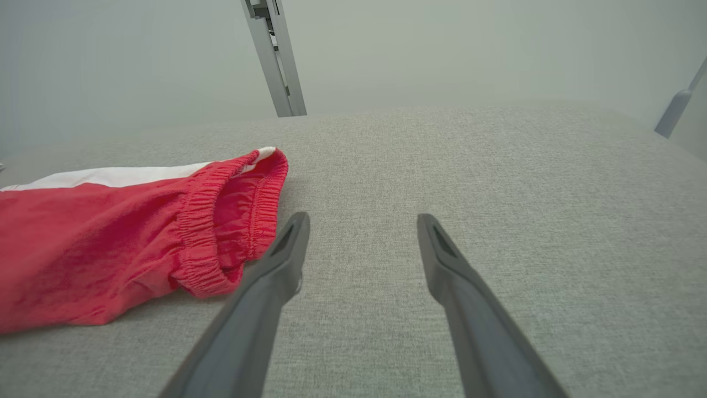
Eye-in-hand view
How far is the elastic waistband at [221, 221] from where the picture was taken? It's about 0.179 m away.
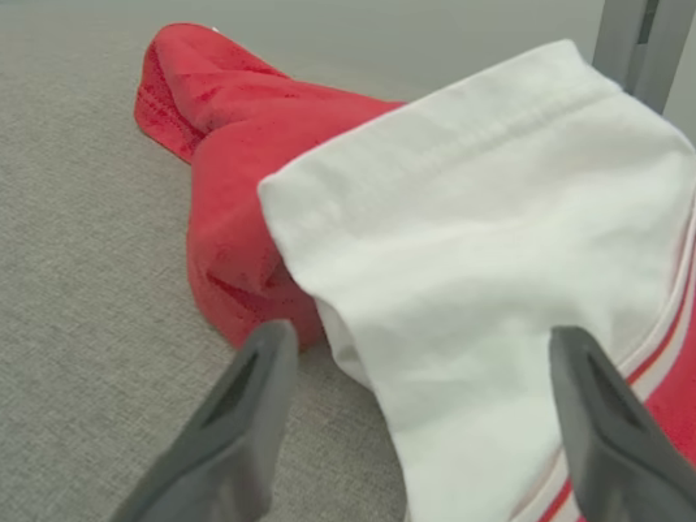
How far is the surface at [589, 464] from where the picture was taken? It's about 0.081 m away.
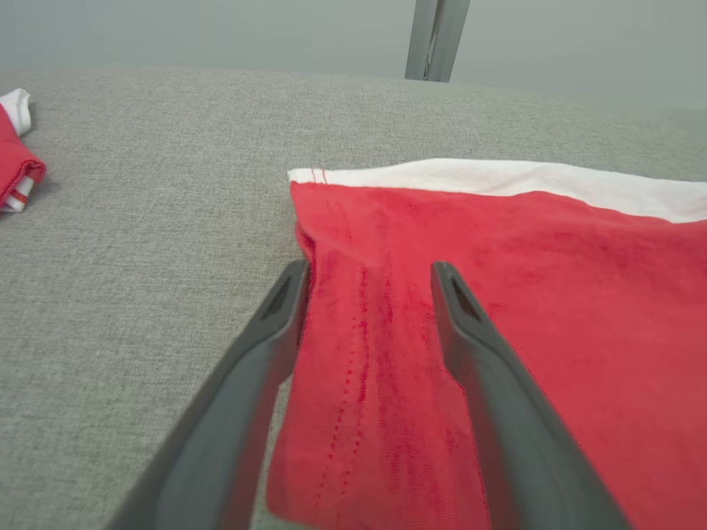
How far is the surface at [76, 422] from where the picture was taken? It's about 0.119 m away.
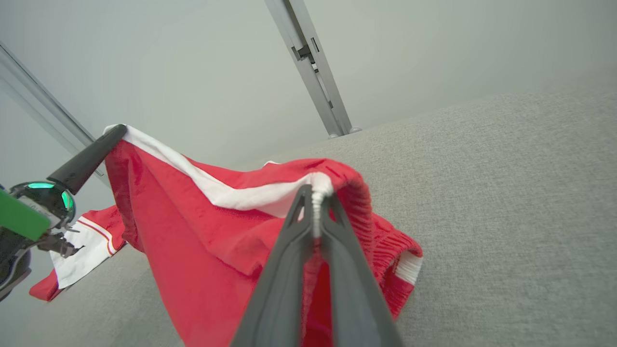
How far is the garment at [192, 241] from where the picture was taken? It's about 0.199 m away.
